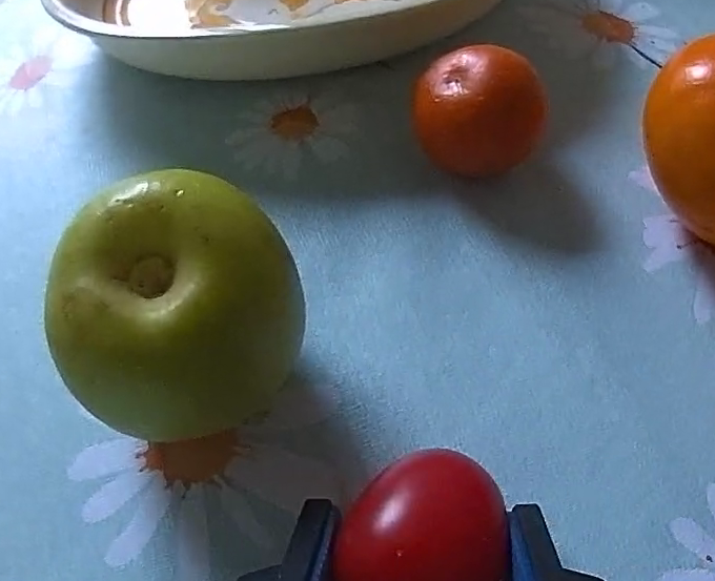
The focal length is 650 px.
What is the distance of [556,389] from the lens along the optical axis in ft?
0.456

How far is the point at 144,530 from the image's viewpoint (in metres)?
0.127

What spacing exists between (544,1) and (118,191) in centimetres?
19.1

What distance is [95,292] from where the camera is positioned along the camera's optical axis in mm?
106

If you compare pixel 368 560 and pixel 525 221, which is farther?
pixel 525 221

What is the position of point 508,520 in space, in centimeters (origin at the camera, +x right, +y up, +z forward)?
(2.7, -4.2, 11.1)

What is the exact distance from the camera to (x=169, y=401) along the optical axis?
109mm

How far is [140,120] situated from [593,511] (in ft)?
0.585

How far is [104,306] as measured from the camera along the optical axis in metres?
0.105

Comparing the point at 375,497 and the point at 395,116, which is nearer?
the point at 375,497

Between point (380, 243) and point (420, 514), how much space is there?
0.081 m

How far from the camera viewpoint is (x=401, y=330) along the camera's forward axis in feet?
0.494

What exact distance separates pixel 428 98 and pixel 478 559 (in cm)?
11.2

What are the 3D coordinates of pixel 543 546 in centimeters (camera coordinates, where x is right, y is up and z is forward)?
(3.0, -4.2, 9.7)

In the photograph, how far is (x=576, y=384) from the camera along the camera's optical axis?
0.139 metres

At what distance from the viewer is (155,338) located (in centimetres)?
10.5

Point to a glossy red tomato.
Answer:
(421, 541)

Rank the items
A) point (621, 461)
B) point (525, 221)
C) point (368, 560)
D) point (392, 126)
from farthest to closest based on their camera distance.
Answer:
point (392, 126) > point (525, 221) > point (621, 461) > point (368, 560)
